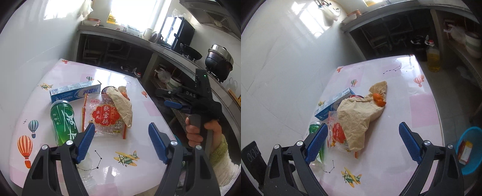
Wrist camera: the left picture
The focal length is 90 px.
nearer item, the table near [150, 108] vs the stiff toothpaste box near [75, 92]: the stiff toothpaste box
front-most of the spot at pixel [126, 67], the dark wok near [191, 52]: the dark wok near [191, 52]
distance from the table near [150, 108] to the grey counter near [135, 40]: 95.1 centimeters
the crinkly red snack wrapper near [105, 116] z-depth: 23.5 centimeters
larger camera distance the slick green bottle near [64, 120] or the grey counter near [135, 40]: the grey counter
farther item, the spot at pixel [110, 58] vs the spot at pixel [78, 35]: the spot at pixel [110, 58]
